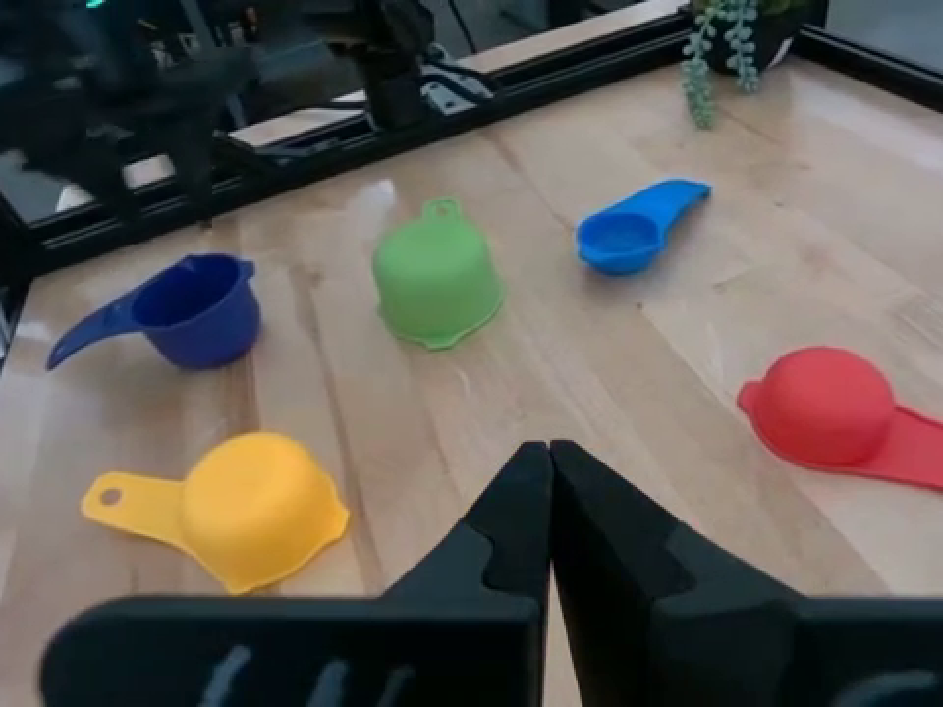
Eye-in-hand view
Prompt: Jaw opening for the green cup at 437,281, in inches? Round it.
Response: 3 inches

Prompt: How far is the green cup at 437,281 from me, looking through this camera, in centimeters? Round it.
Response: 37 centimeters

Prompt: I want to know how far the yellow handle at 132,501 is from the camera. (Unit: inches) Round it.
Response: 13 inches

